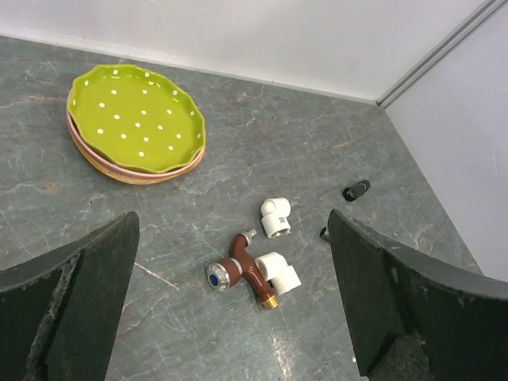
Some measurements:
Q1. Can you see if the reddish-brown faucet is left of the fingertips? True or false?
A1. true

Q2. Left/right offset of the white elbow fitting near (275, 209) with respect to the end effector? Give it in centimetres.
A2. right 6.1 centimeters

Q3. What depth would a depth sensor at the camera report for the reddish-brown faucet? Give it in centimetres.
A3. around 41.7 centimeters

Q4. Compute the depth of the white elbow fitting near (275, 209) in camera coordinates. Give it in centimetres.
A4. around 51.7 centimeters

